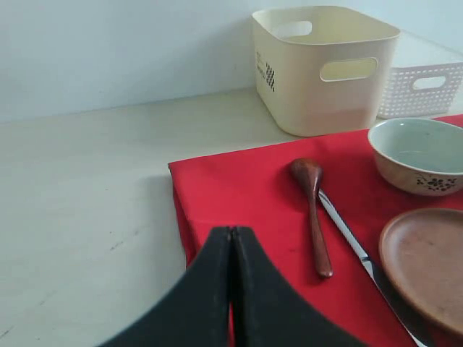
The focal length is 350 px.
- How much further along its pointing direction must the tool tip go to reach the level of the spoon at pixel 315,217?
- About 0.22 meters.
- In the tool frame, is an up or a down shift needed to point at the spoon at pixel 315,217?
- You'd move down.
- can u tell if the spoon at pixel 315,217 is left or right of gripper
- Hmm, right.
